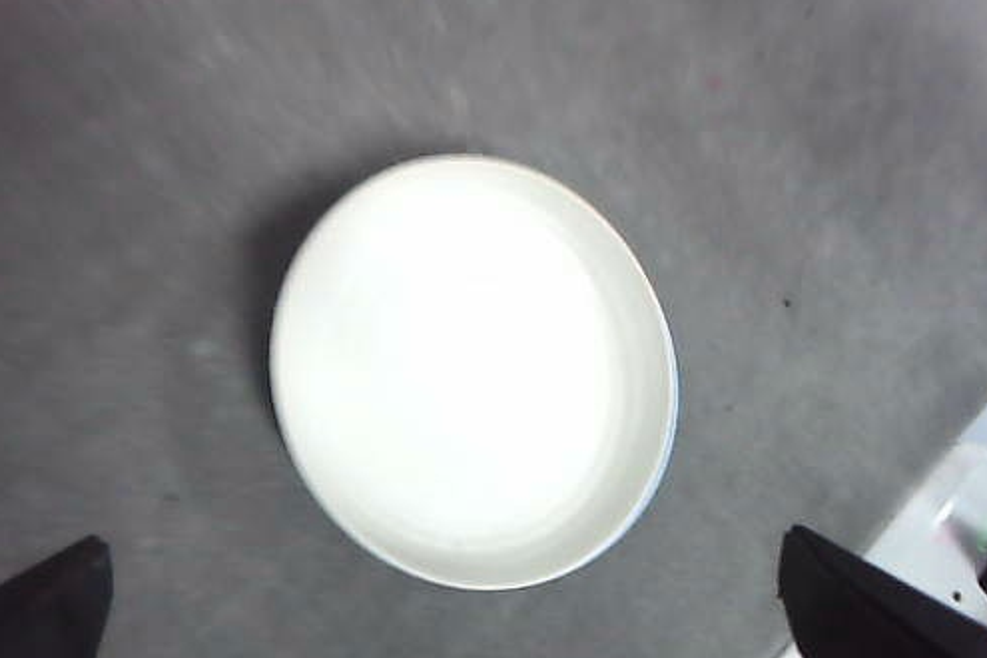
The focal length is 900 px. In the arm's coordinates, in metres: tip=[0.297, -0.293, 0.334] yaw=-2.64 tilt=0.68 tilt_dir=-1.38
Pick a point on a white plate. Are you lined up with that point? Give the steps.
White plate: pixel (477, 377)
Going straight down, the gripper lands at: (290, 594)
Gap right in the image ≈ 0.084 m
Gap up in the image ≈ 0.102 m
Image right, in the arm's axes = (cos(yaw), sin(yaw)) = (cos(-2.64), sin(-2.64)) = (-0.877, -0.481)
Image up, in the arm's axes = (-sin(yaw), cos(yaw)) = (0.481, -0.877)
Move = gap right * image right + gap up * image up = 0.084 * (-0.877, -0.481) + 0.102 * (0.481, -0.877) = (-0.025, -0.130) m
Target = tip + move = (0.297, -0.293) + (-0.025, -0.130) = (0.272, -0.423) m
Length of the move = sqrt((-0.025)^2 + (-0.130)^2) = 0.132 m
Lined up (within 0.02 m)? 0.132 >= 0.02, so no
